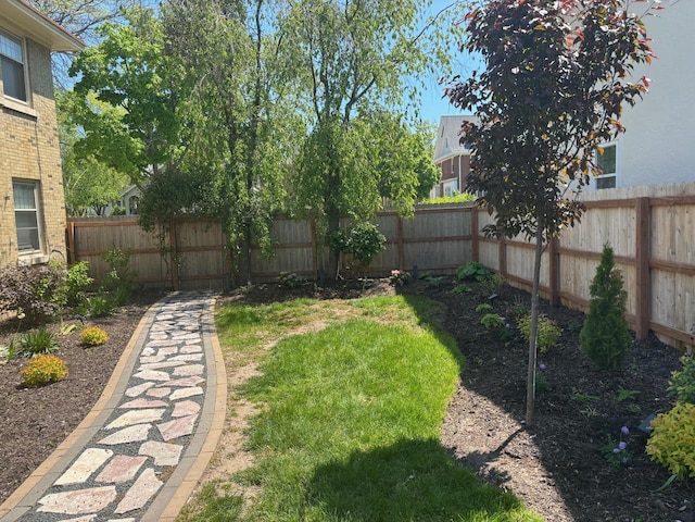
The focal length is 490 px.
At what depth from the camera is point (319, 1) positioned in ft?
35.1

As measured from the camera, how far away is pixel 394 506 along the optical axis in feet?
10.2

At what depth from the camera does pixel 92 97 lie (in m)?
18.5

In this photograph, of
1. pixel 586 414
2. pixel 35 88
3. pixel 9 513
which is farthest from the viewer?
pixel 35 88

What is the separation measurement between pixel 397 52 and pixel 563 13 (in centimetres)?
825

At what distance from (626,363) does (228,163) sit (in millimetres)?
8840

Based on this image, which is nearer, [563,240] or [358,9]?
[563,240]

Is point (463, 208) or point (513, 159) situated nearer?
point (513, 159)

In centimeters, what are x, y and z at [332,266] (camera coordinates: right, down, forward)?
(-38, 16, 1275)

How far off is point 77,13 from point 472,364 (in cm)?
1942

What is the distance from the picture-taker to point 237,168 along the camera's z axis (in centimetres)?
1100

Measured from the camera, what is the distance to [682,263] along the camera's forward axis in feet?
17.3

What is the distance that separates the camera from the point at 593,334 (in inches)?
195

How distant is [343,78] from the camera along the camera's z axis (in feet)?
36.3

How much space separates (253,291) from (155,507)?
8.55m

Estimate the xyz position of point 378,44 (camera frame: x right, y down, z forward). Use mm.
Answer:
(707, -4950, 11219)

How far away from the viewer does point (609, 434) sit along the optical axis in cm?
381

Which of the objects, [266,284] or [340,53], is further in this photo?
[266,284]

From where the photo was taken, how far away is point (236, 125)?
1144cm

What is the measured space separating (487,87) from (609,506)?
3.00 meters

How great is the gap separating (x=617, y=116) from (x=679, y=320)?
280cm

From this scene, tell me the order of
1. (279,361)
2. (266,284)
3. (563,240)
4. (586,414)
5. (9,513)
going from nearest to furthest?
1. (9,513)
2. (586,414)
3. (279,361)
4. (563,240)
5. (266,284)

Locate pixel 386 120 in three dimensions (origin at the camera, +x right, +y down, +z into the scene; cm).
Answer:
(89, -326, 1138)
